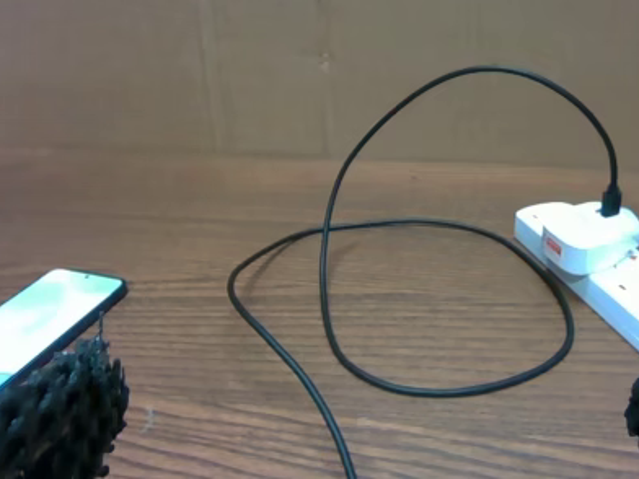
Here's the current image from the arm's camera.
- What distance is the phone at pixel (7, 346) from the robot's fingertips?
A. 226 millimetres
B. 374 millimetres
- B
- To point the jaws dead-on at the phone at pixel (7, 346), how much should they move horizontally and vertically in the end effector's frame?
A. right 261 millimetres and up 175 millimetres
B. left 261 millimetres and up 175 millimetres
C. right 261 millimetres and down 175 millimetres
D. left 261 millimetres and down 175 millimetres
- D
